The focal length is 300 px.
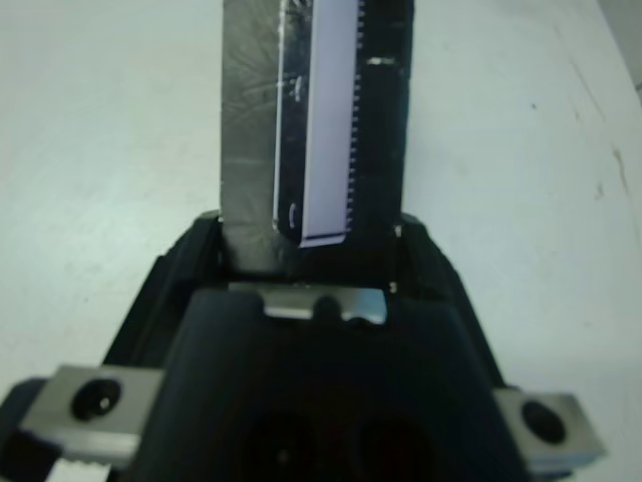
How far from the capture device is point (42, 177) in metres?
0.103

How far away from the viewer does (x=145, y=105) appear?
11.7 centimetres

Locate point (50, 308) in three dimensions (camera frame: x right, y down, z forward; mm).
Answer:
(-82, 21, 94)

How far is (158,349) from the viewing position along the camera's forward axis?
0.201 ft

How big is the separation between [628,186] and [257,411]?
0.225 metres

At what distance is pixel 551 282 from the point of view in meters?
0.130

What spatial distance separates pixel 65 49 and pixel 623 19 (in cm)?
35.8

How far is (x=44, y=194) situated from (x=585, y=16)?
33.3 cm

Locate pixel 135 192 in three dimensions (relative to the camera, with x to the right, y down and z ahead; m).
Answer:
(-0.062, -0.019, 0.108)

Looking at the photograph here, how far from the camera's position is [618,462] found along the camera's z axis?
0.115 metres

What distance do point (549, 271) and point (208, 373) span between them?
151mm

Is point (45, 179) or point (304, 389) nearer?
point (304, 389)

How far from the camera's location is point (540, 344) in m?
0.122

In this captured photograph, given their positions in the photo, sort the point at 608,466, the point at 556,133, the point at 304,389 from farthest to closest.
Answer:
the point at 556,133, the point at 608,466, the point at 304,389

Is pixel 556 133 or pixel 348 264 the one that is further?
pixel 556 133

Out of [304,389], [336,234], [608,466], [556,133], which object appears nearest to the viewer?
[304,389]

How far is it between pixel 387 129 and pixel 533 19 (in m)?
0.182

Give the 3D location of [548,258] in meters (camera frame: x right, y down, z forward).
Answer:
(0.110, 0.007, 0.134)

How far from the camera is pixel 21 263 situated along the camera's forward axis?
0.096 m

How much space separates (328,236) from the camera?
0.297 ft

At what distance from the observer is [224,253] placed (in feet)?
0.305

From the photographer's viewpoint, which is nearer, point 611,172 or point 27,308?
point 27,308

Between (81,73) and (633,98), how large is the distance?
0.311 metres
